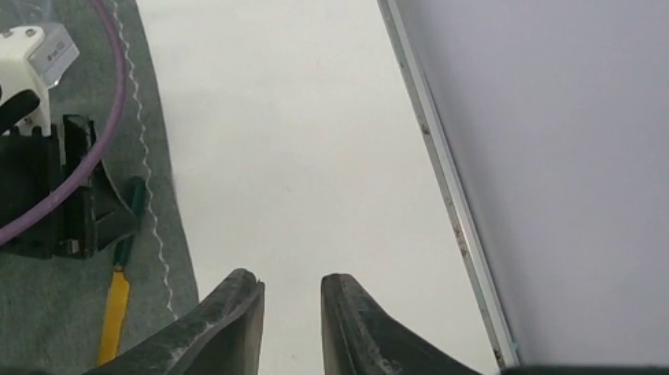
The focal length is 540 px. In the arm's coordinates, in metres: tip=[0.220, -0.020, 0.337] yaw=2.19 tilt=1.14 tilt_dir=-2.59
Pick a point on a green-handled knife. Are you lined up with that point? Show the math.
Green-handled knife: at (136, 190)
Spot straight below the gripper: (236, 334)
Gap right in the image ≈ -0.093 m
Gap up in the image ≈ 0.123 m
Image right, in the arm's axes = (cos(yaw), sin(yaw)) = (cos(2.19), sin(2.19)) = (-0.580, 0.814)
Image up, in the arm's axes = (-sin(yaw), cos(yaw)) = (-0.814, -0.580)
Move = gap right · image right + gap up · image up = -0.093 · (-0.580, 0.814) + 0.123 · (-0.814, -0.580) = (-0.046, -0.147) m
Goal = tip + move = (0.220, -0.020) + (-0.046, -0.147) = (0.174, -0.167) m
Distance to move = √((-0.046)² + (-0.147)²) = 0.154 m
Lined up (within 0.02 m)? 0.154 ≥ 0.02, so no
